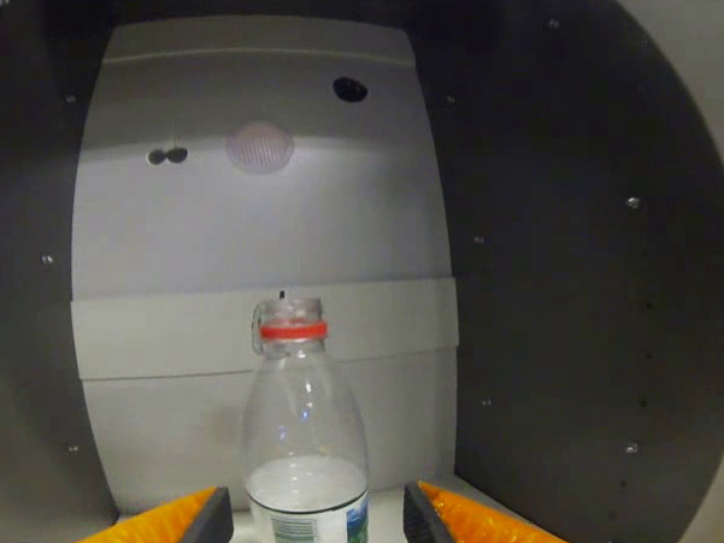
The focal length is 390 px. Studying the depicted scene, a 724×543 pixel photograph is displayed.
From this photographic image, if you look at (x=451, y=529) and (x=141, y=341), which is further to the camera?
(x=141, y=341)

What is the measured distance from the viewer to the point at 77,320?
257mm

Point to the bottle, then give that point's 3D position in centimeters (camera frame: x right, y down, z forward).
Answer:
(307, 470), at (-2.2, 10.0, 14.8)

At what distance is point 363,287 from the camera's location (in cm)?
34.1

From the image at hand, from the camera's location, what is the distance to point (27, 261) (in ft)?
0.614

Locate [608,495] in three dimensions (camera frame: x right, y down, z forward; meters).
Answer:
(0.170, 0.156, 0.172)

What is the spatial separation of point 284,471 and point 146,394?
7.57 inches

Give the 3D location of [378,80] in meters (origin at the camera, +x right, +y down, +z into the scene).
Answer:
(0.025, -0.245, 0.386)

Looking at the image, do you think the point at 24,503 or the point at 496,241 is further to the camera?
the point at 496,241

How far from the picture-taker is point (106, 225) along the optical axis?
0.280 metres

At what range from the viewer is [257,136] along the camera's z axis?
0.335 m

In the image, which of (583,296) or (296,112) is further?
(296,112)

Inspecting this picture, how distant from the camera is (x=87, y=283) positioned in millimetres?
267

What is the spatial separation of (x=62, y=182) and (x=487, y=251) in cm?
37.1

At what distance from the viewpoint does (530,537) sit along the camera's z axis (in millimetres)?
81

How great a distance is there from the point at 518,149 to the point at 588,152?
0.072 metres

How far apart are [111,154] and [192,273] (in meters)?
0.157

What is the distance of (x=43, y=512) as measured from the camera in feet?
0.426
